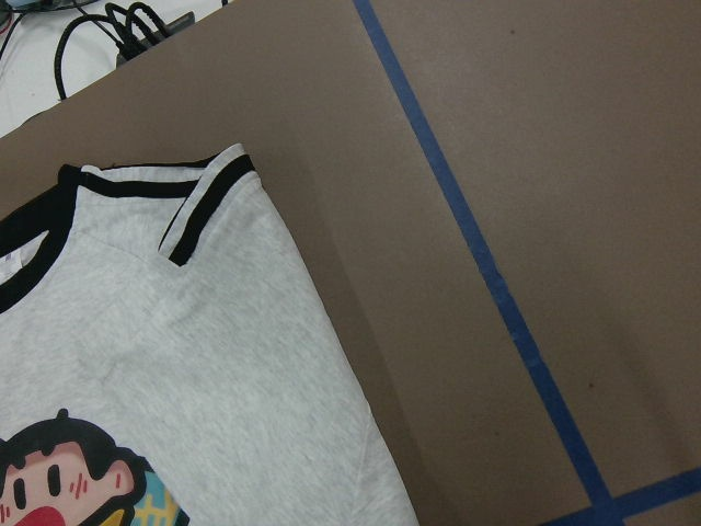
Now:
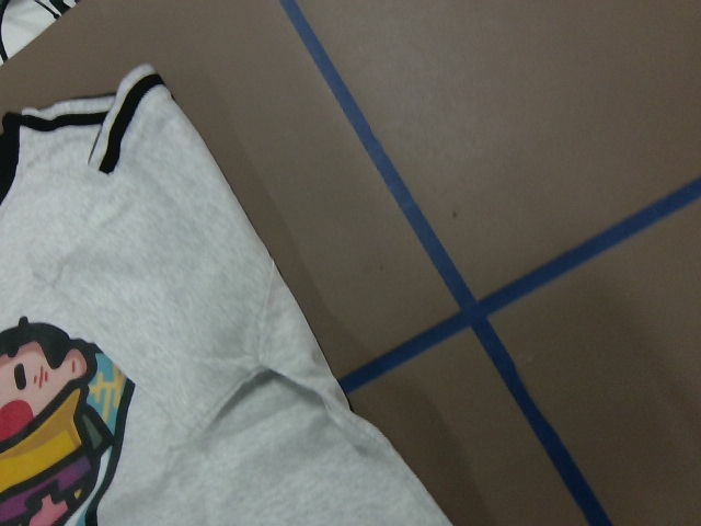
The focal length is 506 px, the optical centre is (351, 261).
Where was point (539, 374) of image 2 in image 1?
out of view
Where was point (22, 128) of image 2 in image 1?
[81, 188]
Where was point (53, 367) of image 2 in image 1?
[93, 477]
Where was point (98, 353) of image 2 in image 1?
[148, 471]
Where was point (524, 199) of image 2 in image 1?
[679, 385]
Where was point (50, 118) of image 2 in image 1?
[115, 181]
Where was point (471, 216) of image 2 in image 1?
[613, 393]
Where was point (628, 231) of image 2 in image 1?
out of view
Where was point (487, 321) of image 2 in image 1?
[623, 523]
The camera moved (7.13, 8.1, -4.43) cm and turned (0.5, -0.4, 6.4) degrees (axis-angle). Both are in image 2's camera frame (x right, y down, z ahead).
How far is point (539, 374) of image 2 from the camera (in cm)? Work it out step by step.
In image 1: out of view, so can't triangulate
Depth by eye: about 27.4 cm
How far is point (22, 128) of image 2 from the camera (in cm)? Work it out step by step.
In image 1: (81, 188)
Lens distortion: small
With the camera's turn undone = (81, 188) rotated by (-0.5, 0.4, -6.4) degrees = (80, 223)
Parallax in y = 223 - 128 = 95 px
Pixels from centre = 223 - 261 = -38 px
Depth = (focal length * move down - pixels from centre * move ahead) / parallax = (506 * 8.1 - (-38) * (-4.43)) / 95 = (4098.6 - 168.34) / 95 = 3930.26 / 95 = 41.4 cm
